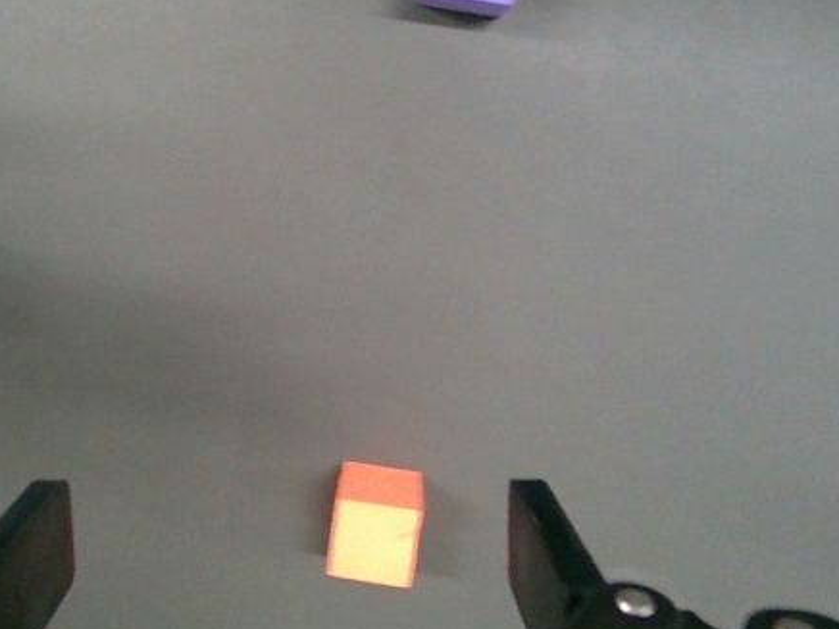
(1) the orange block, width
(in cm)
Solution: Approx. 6.2 cm.
